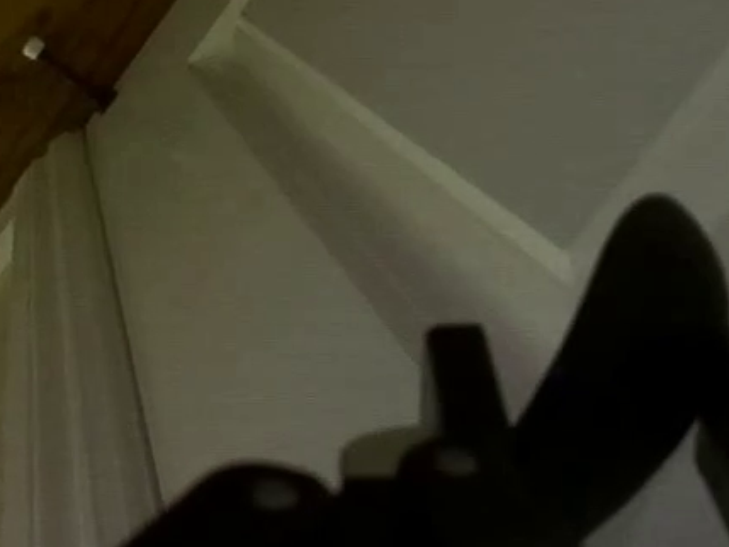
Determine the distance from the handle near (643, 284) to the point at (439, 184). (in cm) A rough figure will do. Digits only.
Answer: 23
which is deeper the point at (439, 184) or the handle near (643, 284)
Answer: point at (439, 184)
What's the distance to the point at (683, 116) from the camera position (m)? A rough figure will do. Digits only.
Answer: 0.30
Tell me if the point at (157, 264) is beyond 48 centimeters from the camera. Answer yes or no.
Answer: yes
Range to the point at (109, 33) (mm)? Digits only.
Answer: 1043
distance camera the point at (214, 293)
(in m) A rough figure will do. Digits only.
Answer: 0.51
